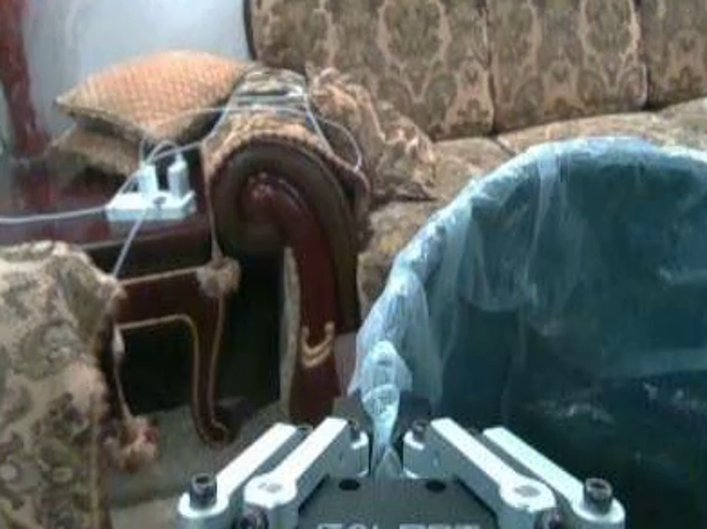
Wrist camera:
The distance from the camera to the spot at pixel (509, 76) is 1.91m.
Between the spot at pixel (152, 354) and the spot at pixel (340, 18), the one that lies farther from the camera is the spot at pixel (340, 18).
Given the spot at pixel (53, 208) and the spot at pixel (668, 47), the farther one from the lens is the spot at pixel (668, 47).
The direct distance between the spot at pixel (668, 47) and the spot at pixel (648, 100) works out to 0.14m.
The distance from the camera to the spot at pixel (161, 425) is 1.67m.
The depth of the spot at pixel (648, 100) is 1.98m.
